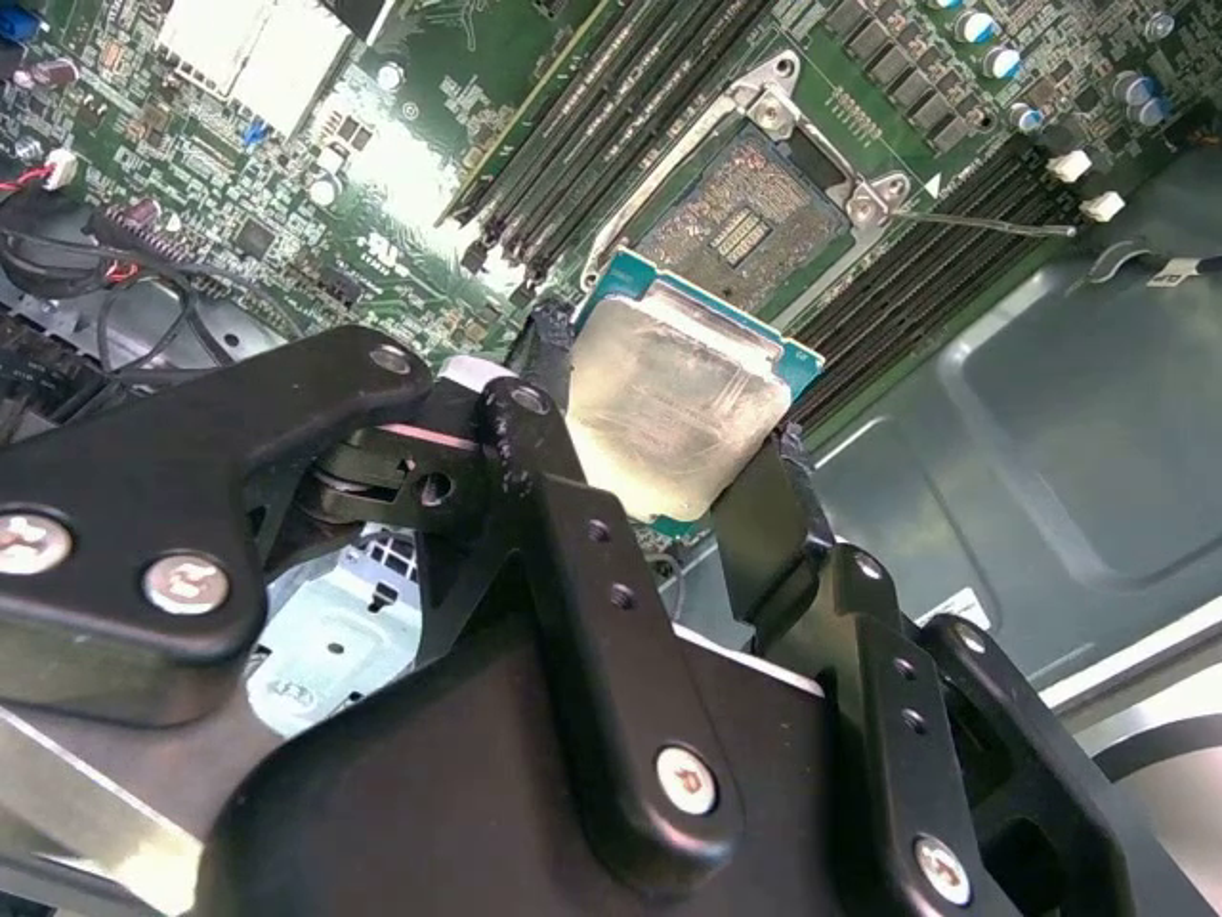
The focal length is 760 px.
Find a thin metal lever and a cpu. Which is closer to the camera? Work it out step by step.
Thin metal lever: at (993, 224), depth: about 25.8 cm
Cpu: at (678, 409), depth: about 14.4 cm
Comparison: 14.4 < 25.8
Answer: cpu
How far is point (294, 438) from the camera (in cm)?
8.2
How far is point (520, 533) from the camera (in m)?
0.088
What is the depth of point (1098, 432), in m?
0.221
